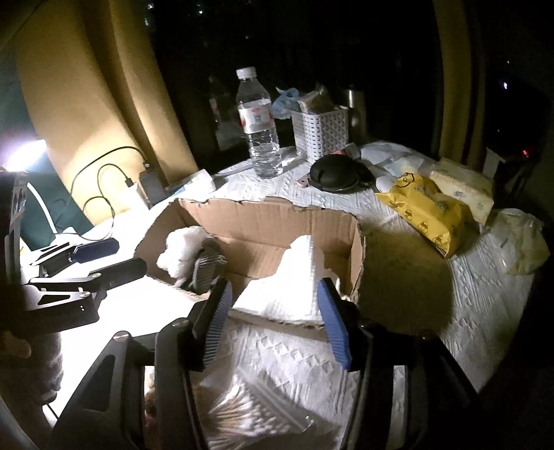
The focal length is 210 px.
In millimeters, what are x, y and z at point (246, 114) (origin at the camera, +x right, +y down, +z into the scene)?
(-49, -193, 330)

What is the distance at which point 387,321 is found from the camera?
0.621 feet

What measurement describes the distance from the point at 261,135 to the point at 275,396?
38.5cm

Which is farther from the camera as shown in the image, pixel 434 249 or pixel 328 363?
pixel 434 249

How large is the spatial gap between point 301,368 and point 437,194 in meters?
0.29

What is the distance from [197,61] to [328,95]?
0.965 ft

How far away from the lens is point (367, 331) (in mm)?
70

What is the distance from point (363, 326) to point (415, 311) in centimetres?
17.6

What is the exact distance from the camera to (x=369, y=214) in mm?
308

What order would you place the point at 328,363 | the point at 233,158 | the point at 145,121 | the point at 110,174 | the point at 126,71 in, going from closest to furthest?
the point at 328,363, the point at 126,71, the point at 145,121, the point at 110,174, the point at 233,158

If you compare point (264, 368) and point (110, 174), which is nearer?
point (264, 368)

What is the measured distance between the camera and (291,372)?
171mm

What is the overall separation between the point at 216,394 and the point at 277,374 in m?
0.07

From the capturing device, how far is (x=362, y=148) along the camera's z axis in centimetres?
41.1

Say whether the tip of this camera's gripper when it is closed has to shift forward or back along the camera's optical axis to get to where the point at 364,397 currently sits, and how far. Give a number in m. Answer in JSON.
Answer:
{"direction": "back", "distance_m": 0.086}

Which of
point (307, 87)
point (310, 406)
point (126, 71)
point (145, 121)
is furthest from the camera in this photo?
point (307, 87)

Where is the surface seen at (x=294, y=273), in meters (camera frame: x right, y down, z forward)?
(0.019, 0.046, 0.204)

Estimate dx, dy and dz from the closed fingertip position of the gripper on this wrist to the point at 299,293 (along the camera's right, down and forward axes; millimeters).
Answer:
(21, 23, 50)

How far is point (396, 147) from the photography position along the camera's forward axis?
0.37 metres

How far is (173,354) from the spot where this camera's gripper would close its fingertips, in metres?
0.08

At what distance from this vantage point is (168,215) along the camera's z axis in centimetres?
28.6

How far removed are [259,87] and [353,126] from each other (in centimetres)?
23.6

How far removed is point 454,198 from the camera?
0.23 meters

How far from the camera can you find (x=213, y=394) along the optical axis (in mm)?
158

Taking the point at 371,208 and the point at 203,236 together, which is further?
the point at 371,208

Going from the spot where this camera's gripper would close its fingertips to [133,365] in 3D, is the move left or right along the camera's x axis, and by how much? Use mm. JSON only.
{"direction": "left", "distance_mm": 54}

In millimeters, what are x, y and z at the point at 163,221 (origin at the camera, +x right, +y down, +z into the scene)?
(-161, -7, 280)
